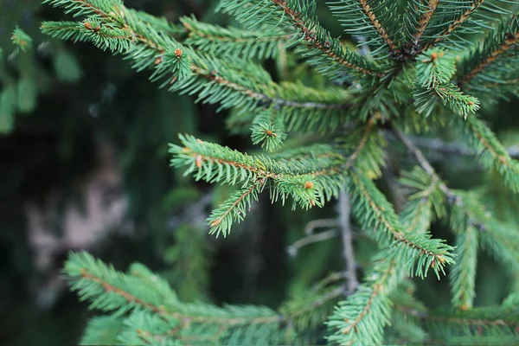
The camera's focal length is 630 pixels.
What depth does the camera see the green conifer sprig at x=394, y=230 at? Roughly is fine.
The distance from the camera to the green conifer sprig at x=394, y=230 is 0.51m.

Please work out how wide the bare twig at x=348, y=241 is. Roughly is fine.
The width across the bare twig at x=348, y=241 works out to 0.01m.

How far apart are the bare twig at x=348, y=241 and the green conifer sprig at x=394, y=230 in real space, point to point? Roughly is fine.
The straight-line distance between the bare twig at x=348, y=241 and the green conifer sprig at x=394, y=230 is 0.17m.

